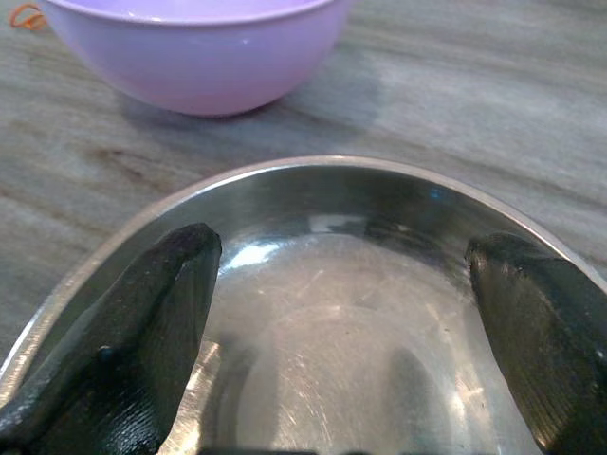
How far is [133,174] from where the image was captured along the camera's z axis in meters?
0.155

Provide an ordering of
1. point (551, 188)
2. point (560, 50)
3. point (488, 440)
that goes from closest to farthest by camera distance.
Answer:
point (488, 440) < point (551, 188) < point (560, 50)

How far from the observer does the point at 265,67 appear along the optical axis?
0.147 meters

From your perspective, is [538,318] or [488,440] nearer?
[538,318]

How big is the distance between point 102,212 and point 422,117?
0.150 m

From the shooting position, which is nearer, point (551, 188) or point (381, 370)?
point (381, 370)

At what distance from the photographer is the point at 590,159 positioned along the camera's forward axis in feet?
0.573

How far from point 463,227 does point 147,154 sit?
12.8 centimetres

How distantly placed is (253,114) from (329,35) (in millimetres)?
49

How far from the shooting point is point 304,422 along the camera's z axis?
0.350 ft

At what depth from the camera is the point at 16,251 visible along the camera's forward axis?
5.17 inches

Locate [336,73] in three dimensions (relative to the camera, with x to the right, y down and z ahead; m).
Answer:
(0.019, -0.081, 0.209)

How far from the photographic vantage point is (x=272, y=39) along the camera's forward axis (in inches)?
5.29

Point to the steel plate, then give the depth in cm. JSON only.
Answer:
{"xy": [322, 213], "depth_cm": 13.8}

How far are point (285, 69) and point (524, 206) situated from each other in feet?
0.367

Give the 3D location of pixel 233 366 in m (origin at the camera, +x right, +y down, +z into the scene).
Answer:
(-0.021, 0.044, 0.116)

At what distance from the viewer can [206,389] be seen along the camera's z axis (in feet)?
0.367

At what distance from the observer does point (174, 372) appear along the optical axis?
7.1 cm
